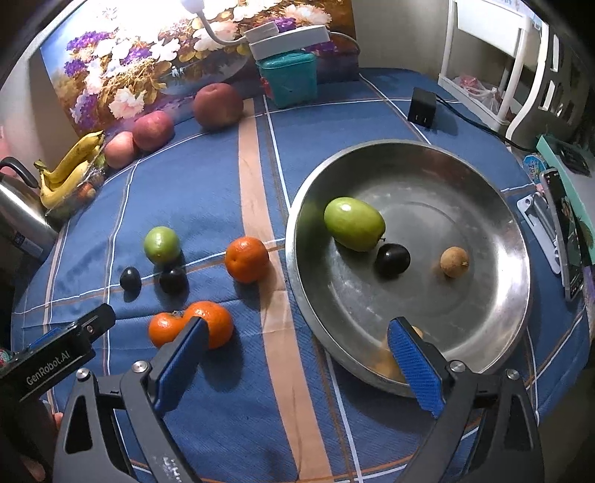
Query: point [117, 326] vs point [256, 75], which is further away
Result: point [256, 75]
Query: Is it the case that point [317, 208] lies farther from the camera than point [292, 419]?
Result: yep
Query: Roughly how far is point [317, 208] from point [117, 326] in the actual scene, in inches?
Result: approx. 9.6 inches
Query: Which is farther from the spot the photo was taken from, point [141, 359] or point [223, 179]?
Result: point [223, 179]
